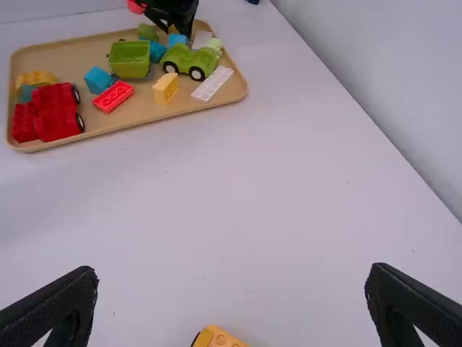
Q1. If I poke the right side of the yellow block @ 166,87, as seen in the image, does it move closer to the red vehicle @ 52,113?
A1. yes

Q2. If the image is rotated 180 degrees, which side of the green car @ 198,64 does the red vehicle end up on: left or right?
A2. right

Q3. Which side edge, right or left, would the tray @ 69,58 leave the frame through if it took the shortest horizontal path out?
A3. left

